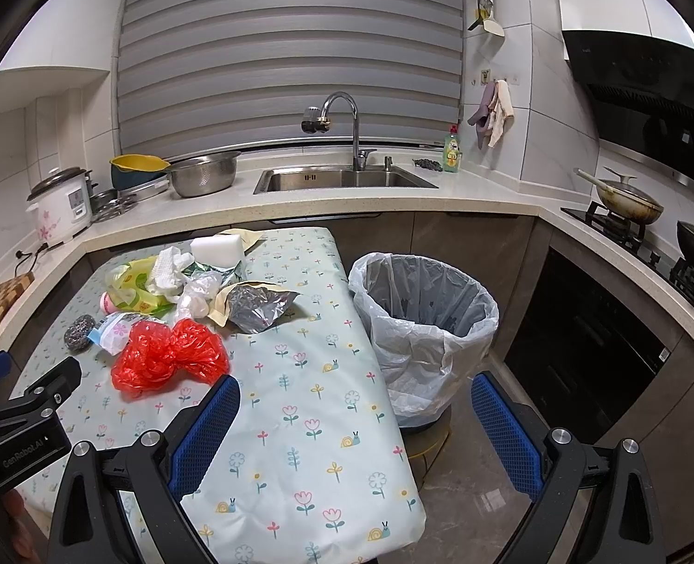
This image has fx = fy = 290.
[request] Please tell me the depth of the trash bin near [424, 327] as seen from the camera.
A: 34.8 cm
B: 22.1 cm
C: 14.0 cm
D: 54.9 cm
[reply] A
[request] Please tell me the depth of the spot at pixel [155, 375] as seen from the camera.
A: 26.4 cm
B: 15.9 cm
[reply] A
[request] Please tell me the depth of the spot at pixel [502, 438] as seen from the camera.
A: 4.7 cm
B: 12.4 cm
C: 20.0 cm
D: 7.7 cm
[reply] D
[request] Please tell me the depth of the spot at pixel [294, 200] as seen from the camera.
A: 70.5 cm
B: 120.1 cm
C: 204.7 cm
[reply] A
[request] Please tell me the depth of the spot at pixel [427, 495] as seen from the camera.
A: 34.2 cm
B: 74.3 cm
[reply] B
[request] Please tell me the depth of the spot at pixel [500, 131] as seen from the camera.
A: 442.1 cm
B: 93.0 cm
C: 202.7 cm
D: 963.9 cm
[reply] B
